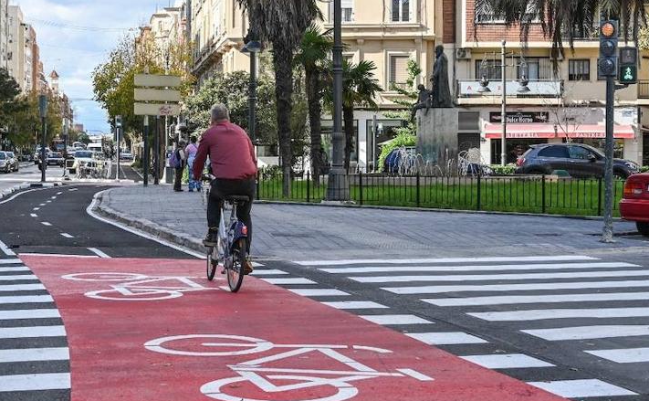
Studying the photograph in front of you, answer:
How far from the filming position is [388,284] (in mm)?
12158

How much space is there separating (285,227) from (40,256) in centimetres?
599

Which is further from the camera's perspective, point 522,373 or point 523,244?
point 523,244

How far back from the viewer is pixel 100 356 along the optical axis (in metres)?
7.62

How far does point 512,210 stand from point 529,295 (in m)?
13.4

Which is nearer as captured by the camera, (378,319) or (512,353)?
(512,353)

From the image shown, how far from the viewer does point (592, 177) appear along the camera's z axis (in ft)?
129

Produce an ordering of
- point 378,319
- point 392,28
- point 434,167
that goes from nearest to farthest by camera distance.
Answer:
point 378,319 < point 434,167 < point 392,28

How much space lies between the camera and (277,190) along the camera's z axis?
105 ft

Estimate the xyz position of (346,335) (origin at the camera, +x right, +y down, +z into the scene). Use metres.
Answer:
(0.17, 1.03, 8.61)

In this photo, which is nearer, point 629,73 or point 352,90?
point 629,73

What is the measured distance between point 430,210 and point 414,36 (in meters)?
32.9

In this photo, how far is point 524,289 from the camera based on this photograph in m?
11.9

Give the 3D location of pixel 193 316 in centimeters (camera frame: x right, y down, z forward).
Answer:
(-111, 98, 953)

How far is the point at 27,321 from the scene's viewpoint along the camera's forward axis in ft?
30.0

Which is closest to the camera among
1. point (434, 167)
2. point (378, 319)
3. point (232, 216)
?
point (378, 319)

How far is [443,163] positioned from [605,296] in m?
23.5

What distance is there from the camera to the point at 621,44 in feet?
164

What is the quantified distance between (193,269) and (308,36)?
984 inches

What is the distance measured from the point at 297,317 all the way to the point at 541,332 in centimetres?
204

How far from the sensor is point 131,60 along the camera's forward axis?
7678cm

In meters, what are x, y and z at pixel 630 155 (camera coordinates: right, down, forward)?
(15.75, -2.31, 57.98)

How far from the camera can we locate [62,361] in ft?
24.4
